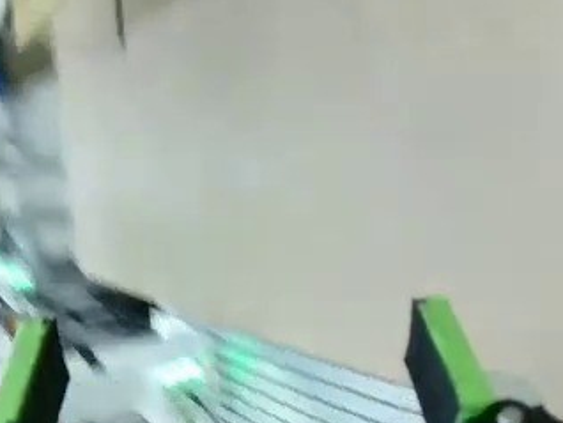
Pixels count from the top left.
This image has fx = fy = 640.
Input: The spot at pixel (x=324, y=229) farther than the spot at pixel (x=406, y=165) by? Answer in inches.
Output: 3.6 inches.
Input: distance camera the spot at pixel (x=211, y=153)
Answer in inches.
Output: 27.8 inches.
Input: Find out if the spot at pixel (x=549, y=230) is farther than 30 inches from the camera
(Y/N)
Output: N.
